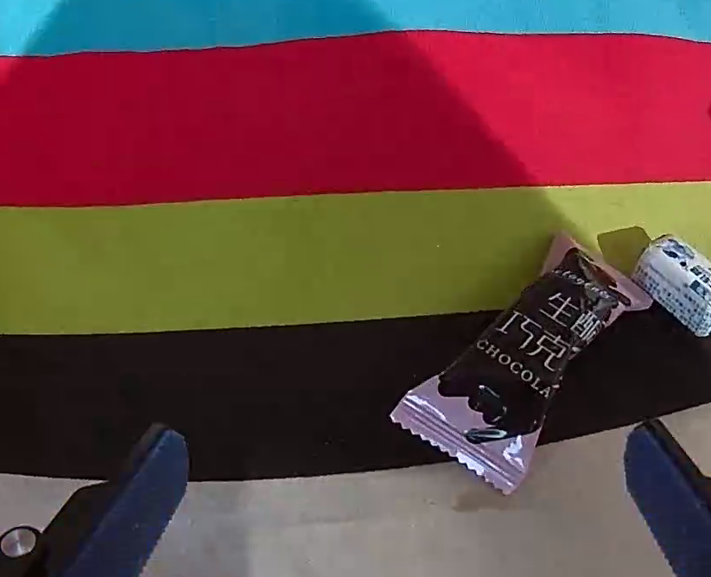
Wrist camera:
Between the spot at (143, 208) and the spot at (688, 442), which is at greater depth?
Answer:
the spot at (143, 208)
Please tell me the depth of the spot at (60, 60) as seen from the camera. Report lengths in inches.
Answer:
6.5 in
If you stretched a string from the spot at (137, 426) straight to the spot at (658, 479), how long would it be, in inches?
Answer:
5.3 in
